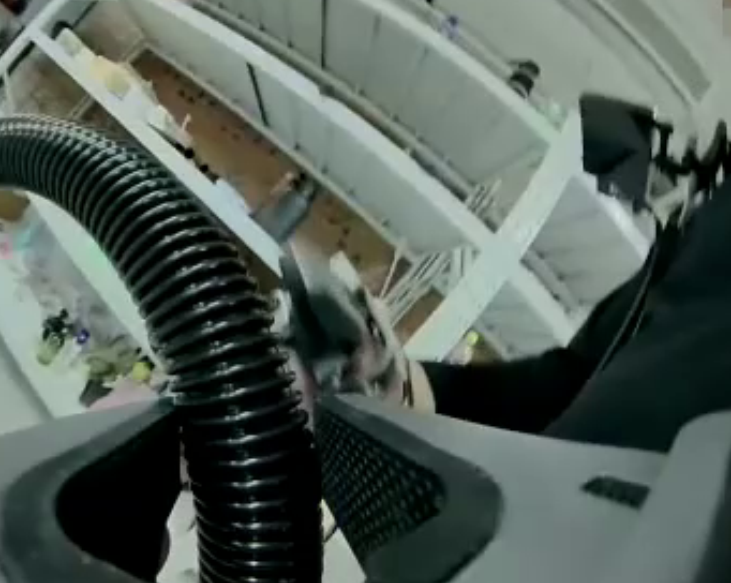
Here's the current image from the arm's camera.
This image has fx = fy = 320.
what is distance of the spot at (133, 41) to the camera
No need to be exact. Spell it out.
One thousand two hundred eighty-four millimetres.
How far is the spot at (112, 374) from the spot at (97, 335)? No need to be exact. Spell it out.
One hundred sixty-three millimetres.
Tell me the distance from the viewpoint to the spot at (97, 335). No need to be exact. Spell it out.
Nine hundred five millimetres.
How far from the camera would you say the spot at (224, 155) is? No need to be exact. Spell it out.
One thousand four hundred forty-four millimetres.
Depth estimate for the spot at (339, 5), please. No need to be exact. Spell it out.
Nine hundred sixty-seven millimetres.
